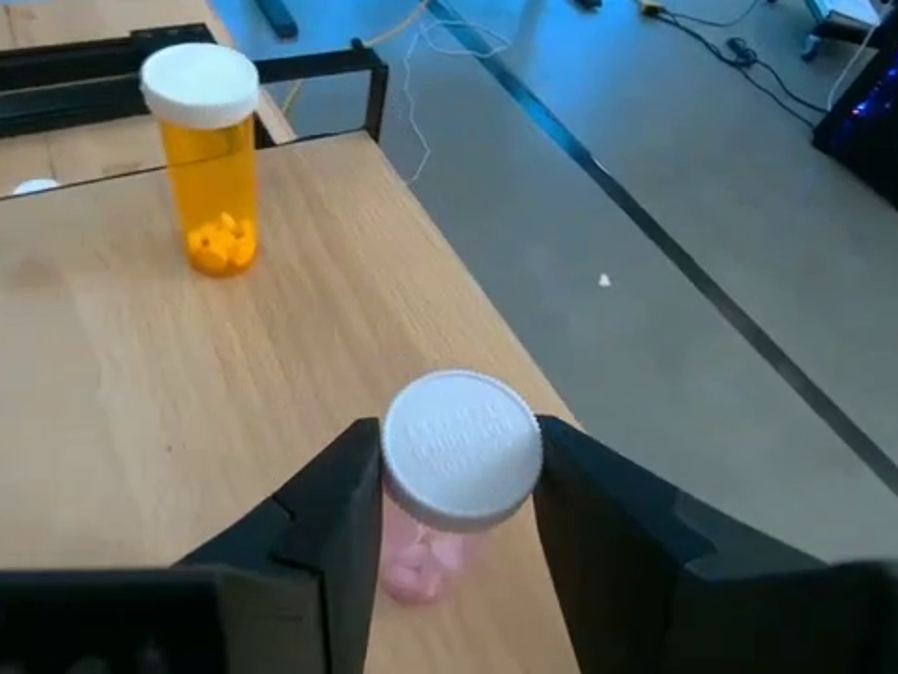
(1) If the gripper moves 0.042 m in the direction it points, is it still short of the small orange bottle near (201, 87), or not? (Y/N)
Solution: Y
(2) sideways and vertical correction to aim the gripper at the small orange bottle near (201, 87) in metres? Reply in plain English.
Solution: To face the small orange bottle near (201, 87) head-on, the hand should translate 0.058 m to the left and 0.061 m up.
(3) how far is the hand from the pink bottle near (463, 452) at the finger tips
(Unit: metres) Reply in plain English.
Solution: The separation between the fingertips and the pink bottle near (463, 452) measures 0.012 m.
